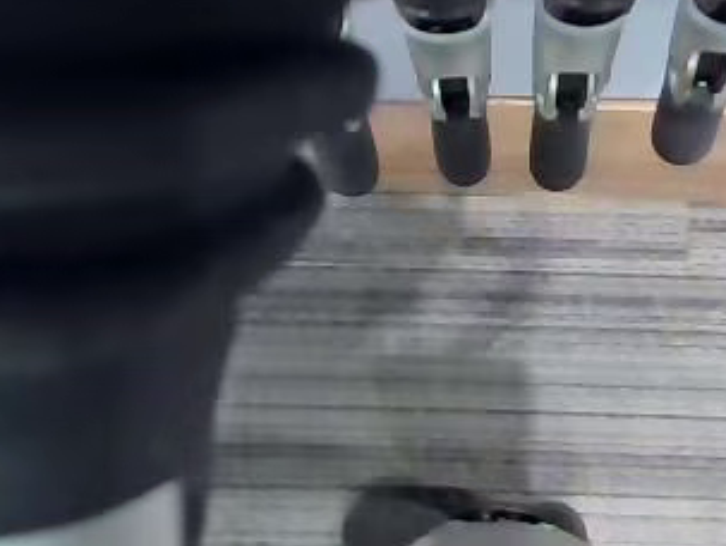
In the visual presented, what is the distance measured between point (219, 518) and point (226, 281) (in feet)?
1.723

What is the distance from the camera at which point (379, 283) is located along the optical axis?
0.568m

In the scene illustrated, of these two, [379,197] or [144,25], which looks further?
[379,197]

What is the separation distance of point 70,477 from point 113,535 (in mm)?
14

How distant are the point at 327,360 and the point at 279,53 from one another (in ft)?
1.657

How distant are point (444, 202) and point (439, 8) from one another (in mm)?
444

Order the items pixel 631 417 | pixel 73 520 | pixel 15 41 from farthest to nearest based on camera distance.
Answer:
pixel 631 417
pixel 73 520
pixel 15 41

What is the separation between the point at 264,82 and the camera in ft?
0.213

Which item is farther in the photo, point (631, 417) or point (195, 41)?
point (631, 417)

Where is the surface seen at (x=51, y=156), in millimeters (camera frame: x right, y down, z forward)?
(-22, -8, 56)

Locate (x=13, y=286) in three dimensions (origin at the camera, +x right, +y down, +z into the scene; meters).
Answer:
(-0.025, 0.001, 0.058)

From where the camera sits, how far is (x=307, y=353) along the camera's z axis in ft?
1.854

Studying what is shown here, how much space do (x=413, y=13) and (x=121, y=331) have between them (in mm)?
109

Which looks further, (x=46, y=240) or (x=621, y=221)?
(x=621, y=221)

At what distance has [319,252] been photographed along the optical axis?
57.7 centimetres

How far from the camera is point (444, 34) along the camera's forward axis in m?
0.175

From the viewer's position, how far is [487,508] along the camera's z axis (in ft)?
1.851

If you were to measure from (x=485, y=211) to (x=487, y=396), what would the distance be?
14.6 cm

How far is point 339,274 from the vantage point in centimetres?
57.2

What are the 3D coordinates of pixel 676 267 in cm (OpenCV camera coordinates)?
(25.9, -0.5, 59.9)

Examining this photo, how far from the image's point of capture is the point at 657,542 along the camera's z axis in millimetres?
564

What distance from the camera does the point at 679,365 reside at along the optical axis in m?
0.585

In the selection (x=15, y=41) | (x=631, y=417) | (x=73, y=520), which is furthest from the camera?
(x=631, y=417)
